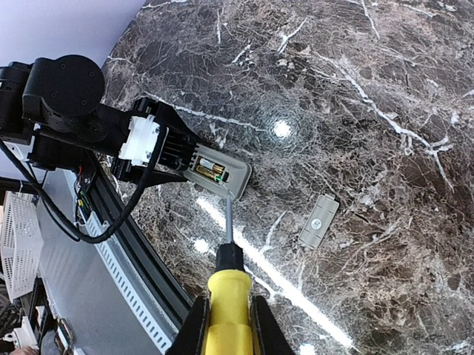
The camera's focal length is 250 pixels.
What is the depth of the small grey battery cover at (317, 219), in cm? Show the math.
True size ≈ 2.3 cm
Opposite edges: (310, 215), (329, 225)
Size in pixels = √((329 − 310)² + (225 − 215)²) = 21 px
Depth = focal length × true size ÷ size in pixels = 250 × 2.3 ÷ 21 = 27.4 cm
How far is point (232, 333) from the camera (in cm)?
7.1
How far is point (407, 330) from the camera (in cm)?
18.5
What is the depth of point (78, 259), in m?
0.490
